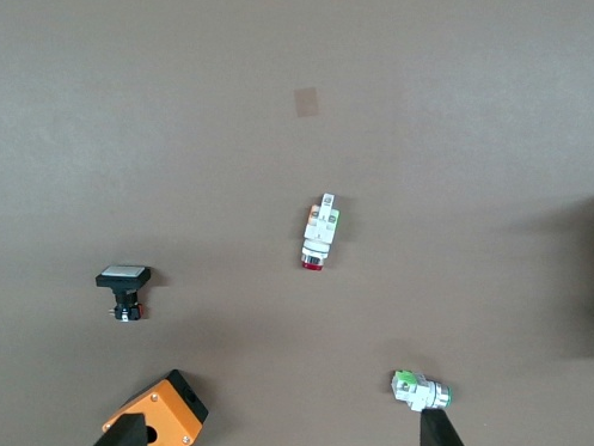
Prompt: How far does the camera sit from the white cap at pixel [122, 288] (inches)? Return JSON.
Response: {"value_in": 20.0}

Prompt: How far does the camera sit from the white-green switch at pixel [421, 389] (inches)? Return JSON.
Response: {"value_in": 19.4}

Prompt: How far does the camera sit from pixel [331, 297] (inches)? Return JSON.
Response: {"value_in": 20.6}

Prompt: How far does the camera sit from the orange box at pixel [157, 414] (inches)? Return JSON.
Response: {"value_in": 19.0}

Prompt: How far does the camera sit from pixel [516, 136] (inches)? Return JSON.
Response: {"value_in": 19.3}

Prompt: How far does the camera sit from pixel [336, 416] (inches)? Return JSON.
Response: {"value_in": 21.2}

